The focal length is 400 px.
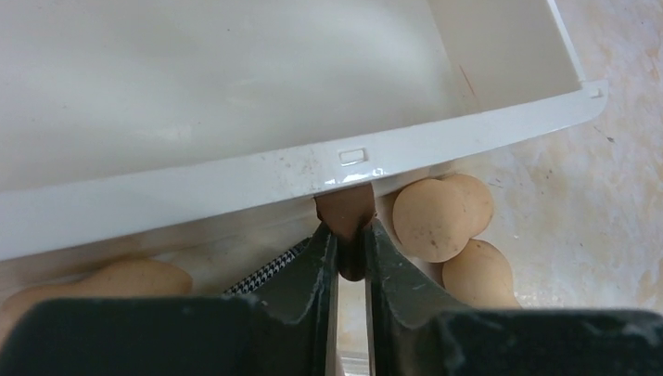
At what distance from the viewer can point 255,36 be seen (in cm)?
19.5

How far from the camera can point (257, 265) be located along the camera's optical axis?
17.4cm

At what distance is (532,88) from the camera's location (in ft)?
0.61

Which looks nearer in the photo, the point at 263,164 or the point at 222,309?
the point at 222,309

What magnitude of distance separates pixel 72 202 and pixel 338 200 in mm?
70

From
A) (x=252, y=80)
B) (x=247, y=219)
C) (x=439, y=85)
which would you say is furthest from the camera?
(x=439, y=85)

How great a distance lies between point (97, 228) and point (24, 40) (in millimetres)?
118

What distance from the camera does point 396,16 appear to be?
0.23m

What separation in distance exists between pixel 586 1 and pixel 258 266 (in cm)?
33.6

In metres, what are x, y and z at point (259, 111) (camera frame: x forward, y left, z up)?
(0.188, 0.033, 0.036)

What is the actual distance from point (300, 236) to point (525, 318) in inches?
6.08

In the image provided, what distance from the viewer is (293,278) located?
3.56 inches

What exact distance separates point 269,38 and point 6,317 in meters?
0.15

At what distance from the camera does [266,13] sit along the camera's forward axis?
19.9 cm

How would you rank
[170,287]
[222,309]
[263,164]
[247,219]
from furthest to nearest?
[247,219], [170,287], [263,164], [222,309]

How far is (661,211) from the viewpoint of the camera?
288mm

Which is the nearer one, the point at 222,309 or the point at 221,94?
the point at 222,309

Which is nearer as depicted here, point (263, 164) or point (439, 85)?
point (263, 164)

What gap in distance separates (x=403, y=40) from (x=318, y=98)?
0.219 feet

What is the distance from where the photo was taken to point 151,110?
17.1 centimetres

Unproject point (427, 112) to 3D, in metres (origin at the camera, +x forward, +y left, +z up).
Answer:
(0.219, -0.053, 0.042)

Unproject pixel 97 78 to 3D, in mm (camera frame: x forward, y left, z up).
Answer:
(166, 95, 45)

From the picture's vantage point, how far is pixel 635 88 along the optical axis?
311 millimetres
